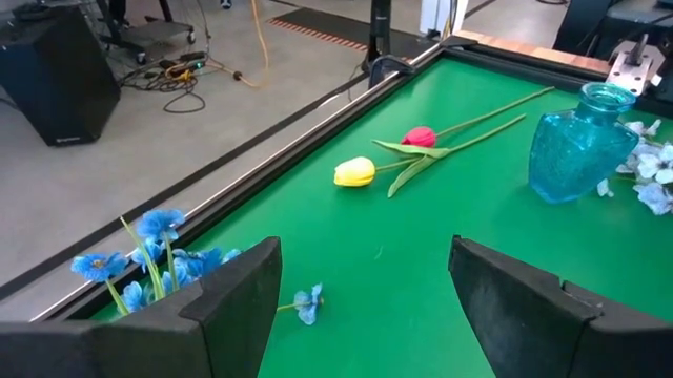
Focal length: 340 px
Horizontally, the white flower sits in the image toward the right.
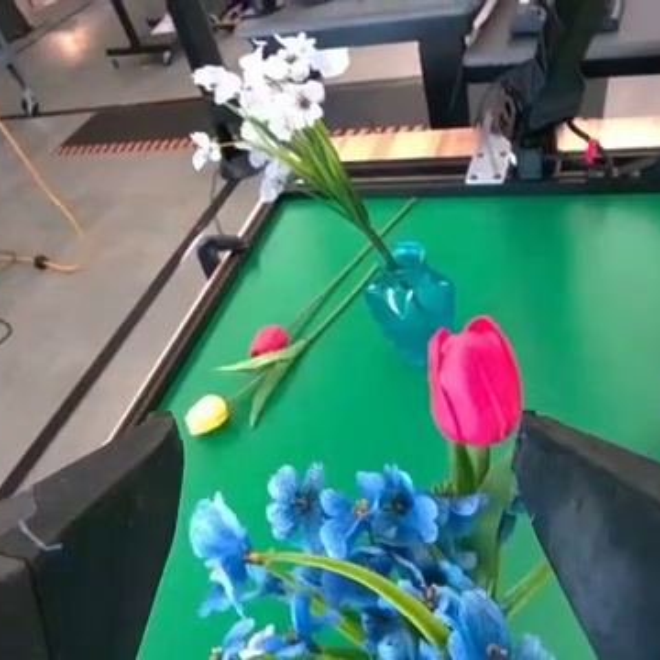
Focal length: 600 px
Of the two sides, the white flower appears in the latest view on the left.
